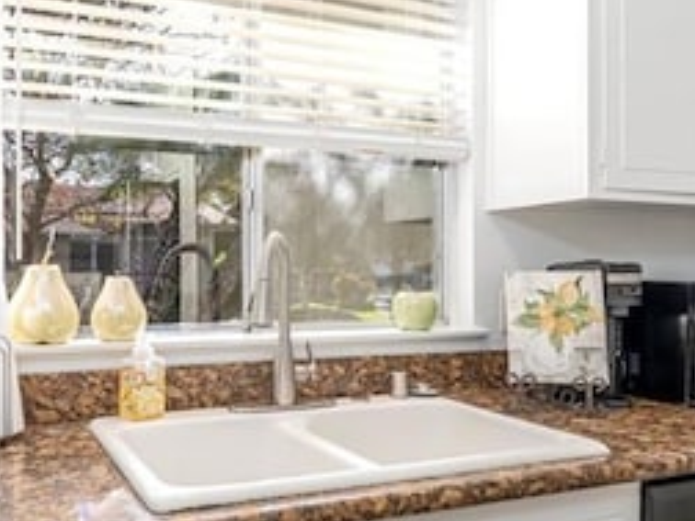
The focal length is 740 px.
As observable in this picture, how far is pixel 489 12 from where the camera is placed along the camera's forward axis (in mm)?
2083

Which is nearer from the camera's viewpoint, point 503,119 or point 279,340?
point 279,340

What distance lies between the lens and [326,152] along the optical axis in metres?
1.94

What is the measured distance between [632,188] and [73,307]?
1329mm

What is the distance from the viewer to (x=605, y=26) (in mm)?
1818

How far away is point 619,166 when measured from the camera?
72.3 inches

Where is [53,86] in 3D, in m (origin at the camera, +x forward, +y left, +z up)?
(1.54, 0.64, 0.38)

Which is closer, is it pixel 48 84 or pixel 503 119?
pixel 48 84

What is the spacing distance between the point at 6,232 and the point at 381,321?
3.24 feet

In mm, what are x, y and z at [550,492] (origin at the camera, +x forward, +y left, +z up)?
(1249, -320, -378)

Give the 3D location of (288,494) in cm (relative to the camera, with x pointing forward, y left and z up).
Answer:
(107, 9, -34)

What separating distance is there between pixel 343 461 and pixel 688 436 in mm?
700

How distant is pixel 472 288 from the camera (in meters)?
2.07

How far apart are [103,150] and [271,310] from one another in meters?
0.54

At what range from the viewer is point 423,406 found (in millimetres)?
1748

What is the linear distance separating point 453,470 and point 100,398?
0.77 metres

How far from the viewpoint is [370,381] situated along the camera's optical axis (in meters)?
1.86

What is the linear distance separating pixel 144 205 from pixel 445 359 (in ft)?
2.85

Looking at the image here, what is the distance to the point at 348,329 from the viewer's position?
1923 mm

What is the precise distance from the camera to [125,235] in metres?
1.68
